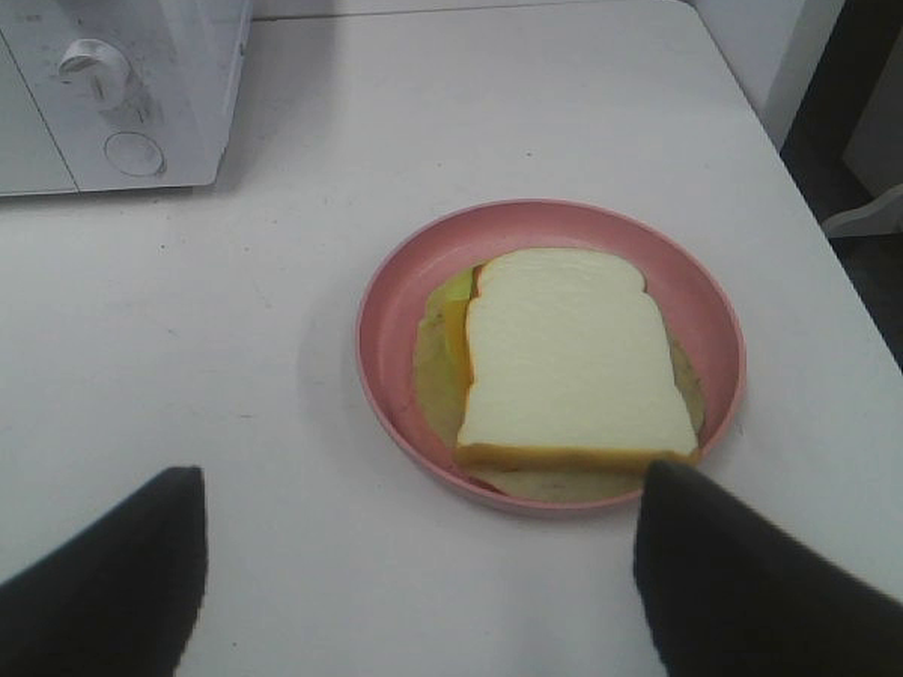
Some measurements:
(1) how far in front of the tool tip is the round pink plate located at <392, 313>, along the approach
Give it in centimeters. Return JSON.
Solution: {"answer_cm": 31.6}
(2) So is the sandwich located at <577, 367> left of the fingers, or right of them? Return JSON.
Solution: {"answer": "right"}
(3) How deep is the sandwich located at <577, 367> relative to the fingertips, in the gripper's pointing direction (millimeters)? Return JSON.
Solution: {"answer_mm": 233}
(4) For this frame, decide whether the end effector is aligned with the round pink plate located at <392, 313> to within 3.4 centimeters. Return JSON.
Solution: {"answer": false}
